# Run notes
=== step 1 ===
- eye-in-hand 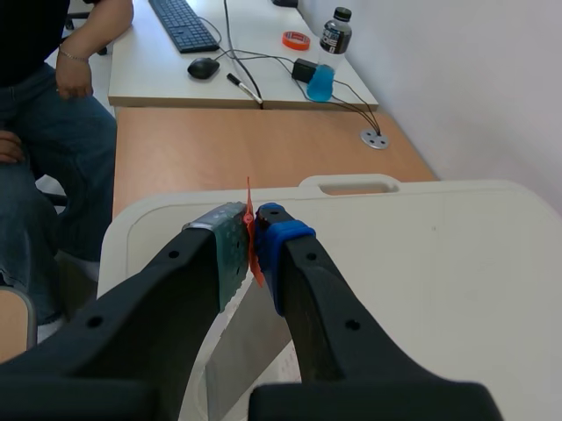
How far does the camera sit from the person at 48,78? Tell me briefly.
The depth at the person at 48,78 is 0.871 m.

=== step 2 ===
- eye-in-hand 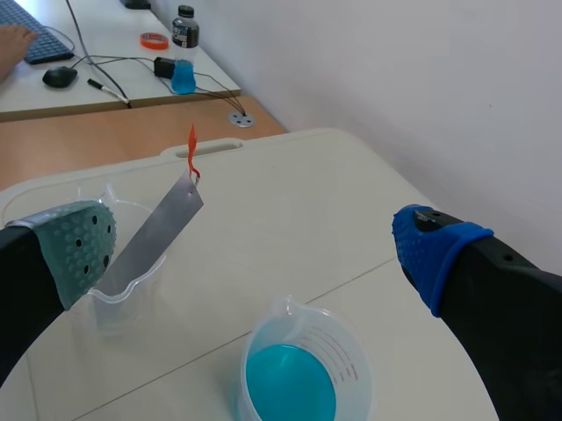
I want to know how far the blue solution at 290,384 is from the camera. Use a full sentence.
Measured from the camera, the blue solution at 290,384 is 0.278 m away.

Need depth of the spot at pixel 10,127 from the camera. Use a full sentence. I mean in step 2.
From the lens, the spot at pixel 10,127 is about 0.735 m away.

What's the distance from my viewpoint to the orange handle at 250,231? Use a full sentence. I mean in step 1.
In camera coordinates, the orange handle at 250,231 has a depth of 0.126 m.

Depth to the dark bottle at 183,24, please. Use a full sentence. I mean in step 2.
The distance from the camera to the dark bottle at 183,24 is 0.844 m.

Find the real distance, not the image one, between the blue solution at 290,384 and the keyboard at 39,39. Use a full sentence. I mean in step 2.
Taking depth into account, the blue solution at 290,384 and the keyboard at 39,39 are 1.155 m apart.

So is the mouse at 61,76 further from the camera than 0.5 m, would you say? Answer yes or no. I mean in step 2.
Yes.

